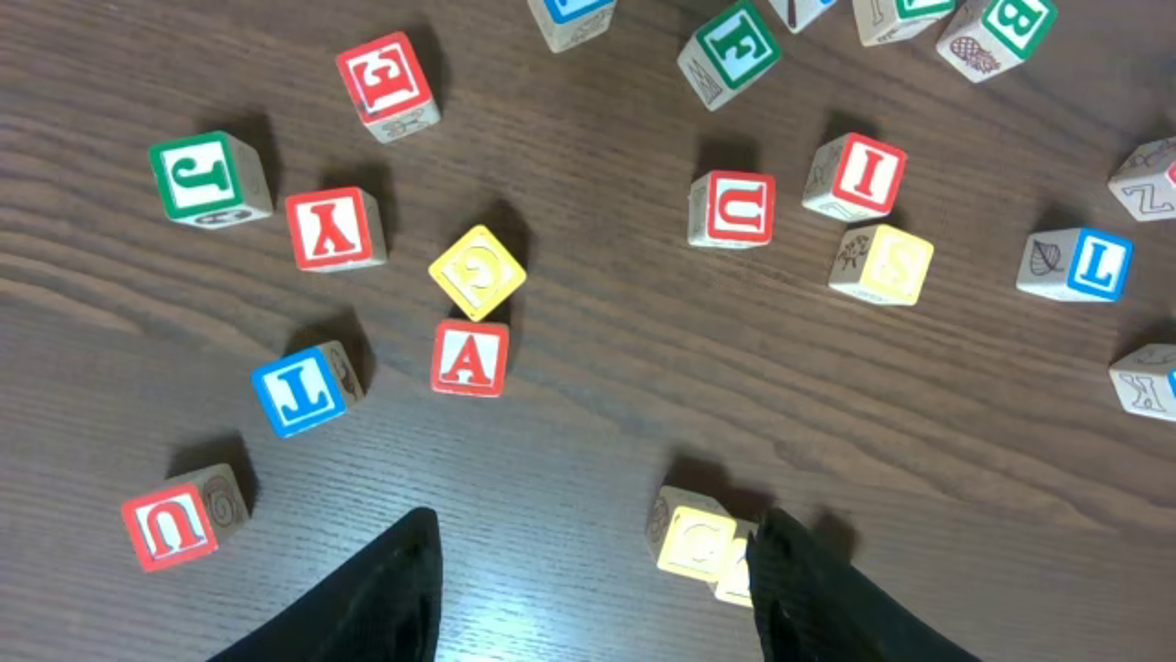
Prompt: From the camera's view, is it untrue that the yellow block at (901,251) is not to the right of the plain yellow-faced cube at (474,273)?
Response: Yes.

Prompt: Reading the objects left to right like words in a sentence, does the blue block at (296,387) come before or after the yellow block at (901,251)?
Response: Before.

Prompt: Dragging a cursor across the photo from the left edge to the right edge, which would it pass first, the blue block at (296,387) or the plain yellow-faced cube at (474,273)?
Response: The blue block.

